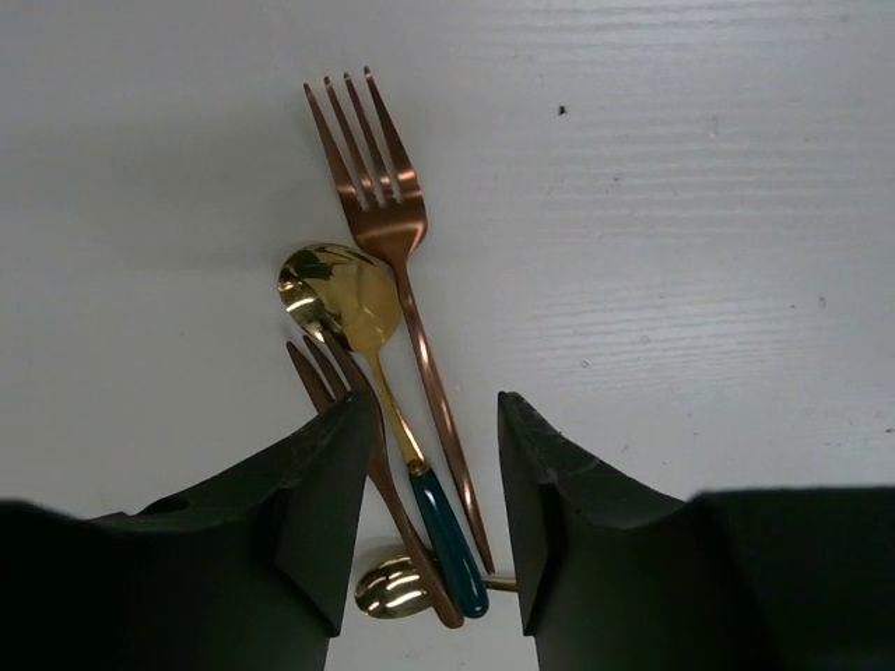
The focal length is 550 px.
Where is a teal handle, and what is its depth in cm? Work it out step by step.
Position in the image: (457, 565)
Opposite edges: (433, 549), (465, 538)
Apparent size = √((465 - 433)² + (549 - 538)²) = 34 px
Actual size ≈ 1.5 cm
Distance from the camera = focal length × actual size / apparent size = 550 × 1.5 / 34 = 24.3 cm
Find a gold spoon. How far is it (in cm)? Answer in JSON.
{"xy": [333, 287], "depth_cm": 18.7}
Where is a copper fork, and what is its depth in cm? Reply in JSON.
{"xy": [383, 213], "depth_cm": 18.2}
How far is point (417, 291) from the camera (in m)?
0.20
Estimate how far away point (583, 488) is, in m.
0.08
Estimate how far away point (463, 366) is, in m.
0.21
